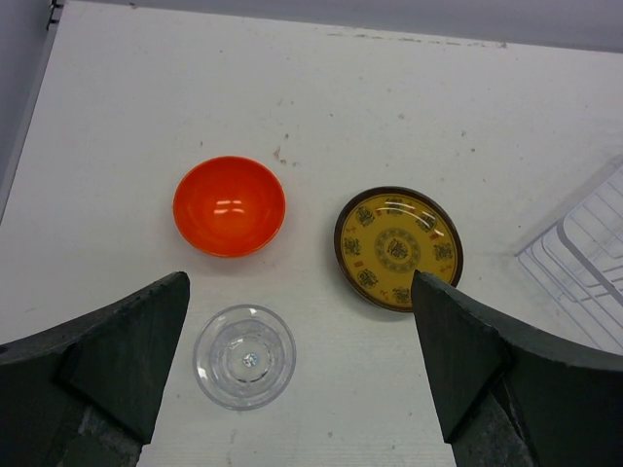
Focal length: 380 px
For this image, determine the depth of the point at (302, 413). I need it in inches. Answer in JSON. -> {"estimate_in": 14.9}
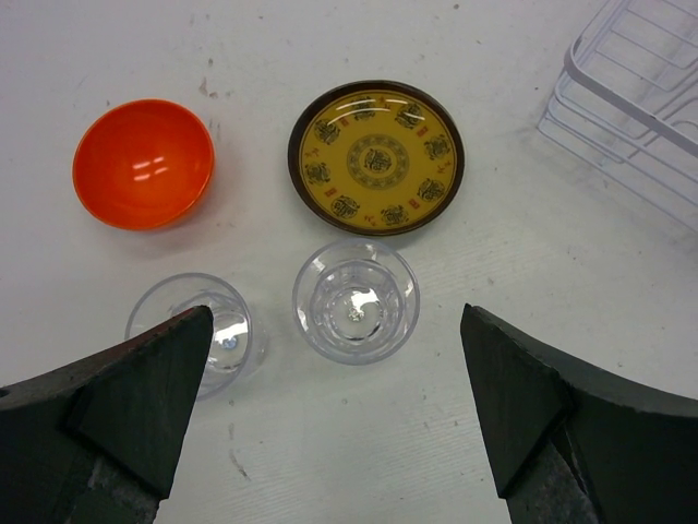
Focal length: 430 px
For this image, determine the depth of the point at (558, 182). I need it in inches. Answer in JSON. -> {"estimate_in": 15.2}
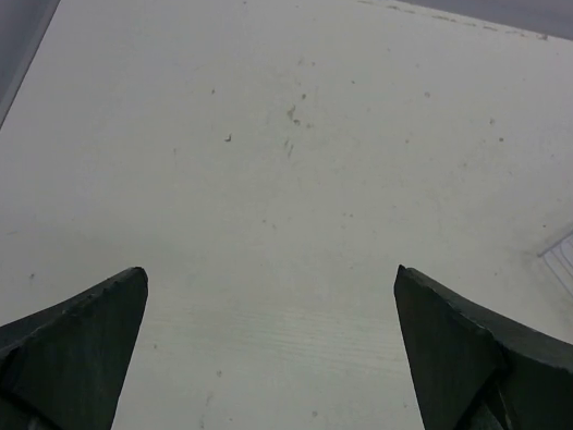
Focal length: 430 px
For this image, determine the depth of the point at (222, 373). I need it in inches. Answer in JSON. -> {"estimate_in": 14.8}
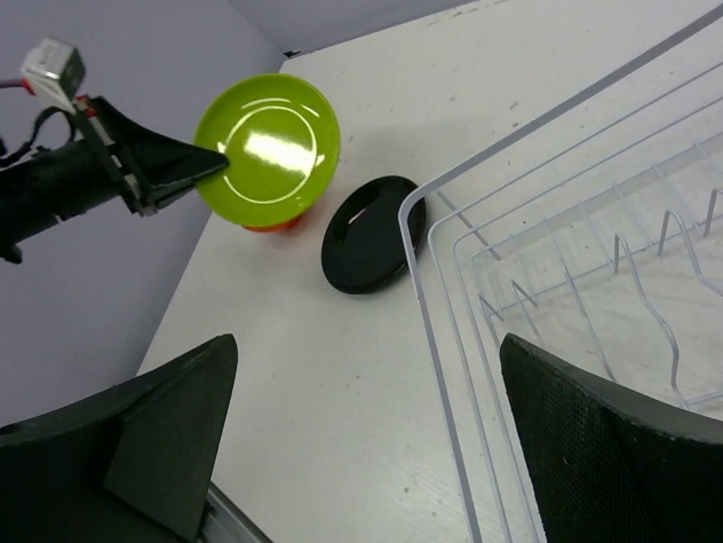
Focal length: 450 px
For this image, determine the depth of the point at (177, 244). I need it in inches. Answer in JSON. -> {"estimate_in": 33.5}
